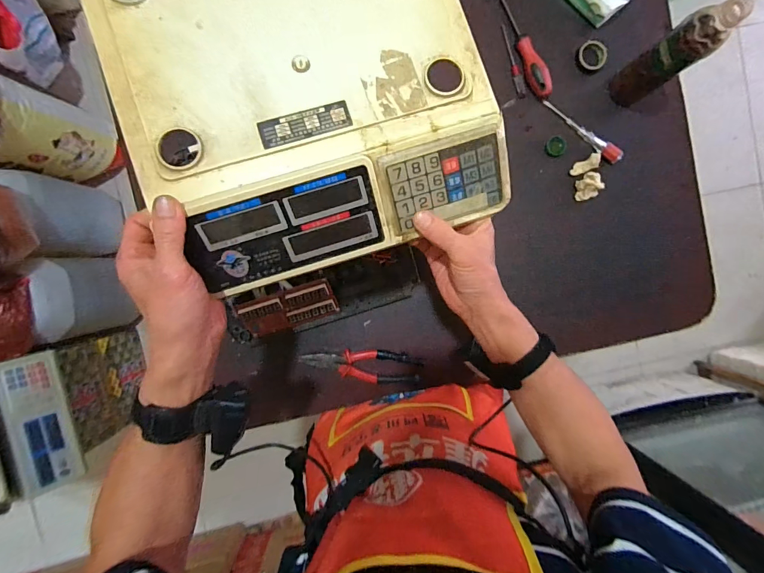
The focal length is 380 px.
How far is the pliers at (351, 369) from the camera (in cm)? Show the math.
Edge pixels: (299, 361), (423, 361)
Real span parallel to the image plane ≈ 21.1 cm
Apparent span = 423 - 299 = 124 px
Depth = focal length · real span / apparent span = 380 · 21.1 / 124 = 64.7 cm
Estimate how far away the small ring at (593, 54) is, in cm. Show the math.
Edge pixels: (591, 39), (591, 73)
Real span parallel to the image plane ≈ 5.7 cm
Apparent span = 73 - 39 = 34 px
Depth = focal length · real span / apparent span = 380 · 5.7 / 34 = 63.7 cm
